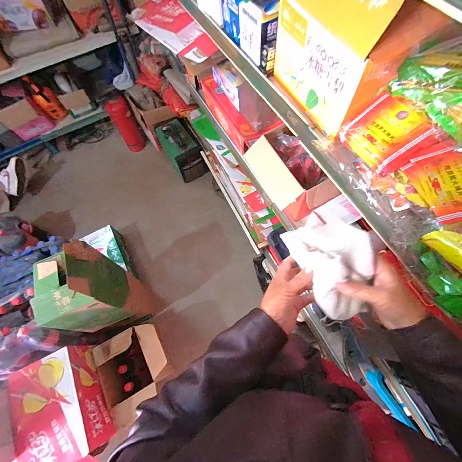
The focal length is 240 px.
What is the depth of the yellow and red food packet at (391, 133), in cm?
49.7
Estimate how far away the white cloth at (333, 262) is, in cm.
33.5
